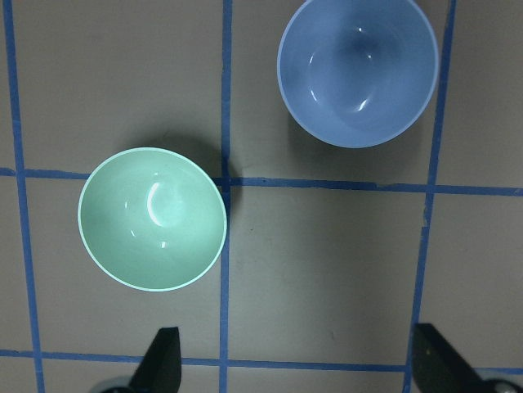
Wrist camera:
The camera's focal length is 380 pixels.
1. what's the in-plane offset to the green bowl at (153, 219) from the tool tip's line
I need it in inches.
left 5.7, then up 0.0
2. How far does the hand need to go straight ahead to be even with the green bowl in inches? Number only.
11.3
